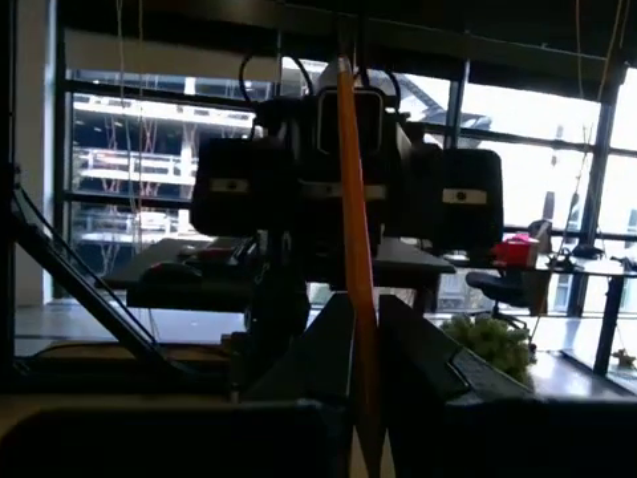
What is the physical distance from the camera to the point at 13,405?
53.2 centimetres

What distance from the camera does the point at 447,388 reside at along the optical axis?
61 millimetres

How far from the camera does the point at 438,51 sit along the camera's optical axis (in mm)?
3616

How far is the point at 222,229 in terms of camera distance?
0.863 feet

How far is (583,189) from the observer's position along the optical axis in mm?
3953

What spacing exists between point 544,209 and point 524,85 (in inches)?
44.43

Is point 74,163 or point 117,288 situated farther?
point 74,163

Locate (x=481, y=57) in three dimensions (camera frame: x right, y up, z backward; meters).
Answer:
(1.392, 1.551, -3.657)

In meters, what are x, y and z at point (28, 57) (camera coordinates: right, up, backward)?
(-2.080, 1.298, -3.090)

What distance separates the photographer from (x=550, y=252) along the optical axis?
285.0 cm

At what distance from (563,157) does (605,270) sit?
1.682 meters

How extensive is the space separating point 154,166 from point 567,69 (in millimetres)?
3661

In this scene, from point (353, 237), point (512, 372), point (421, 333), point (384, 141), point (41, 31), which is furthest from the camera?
point (41, 31)

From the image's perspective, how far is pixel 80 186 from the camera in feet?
11.299

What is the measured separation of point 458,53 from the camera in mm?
3637

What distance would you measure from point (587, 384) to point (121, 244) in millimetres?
3569

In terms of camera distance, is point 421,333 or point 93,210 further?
point 93,210

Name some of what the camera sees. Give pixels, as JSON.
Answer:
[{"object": "eraser", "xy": [358, 398]}]
